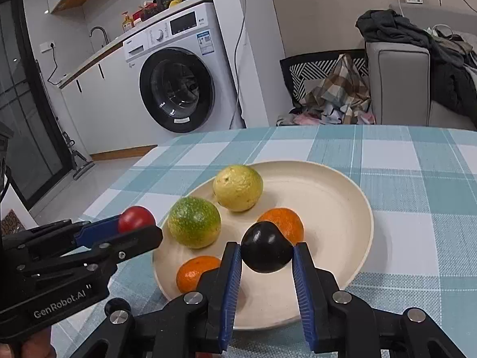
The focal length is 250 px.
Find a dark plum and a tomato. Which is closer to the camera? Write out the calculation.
Dark plum: at (266, 248), depth ~ 11.5 cm
Tomato: at (136, 219), depth ~ 16.8 cm
Depths: 11.5 < 16.8
Answer: dark plum
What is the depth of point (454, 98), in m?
0.604
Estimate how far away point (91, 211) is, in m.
0.350
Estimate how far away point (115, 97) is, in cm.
139.7
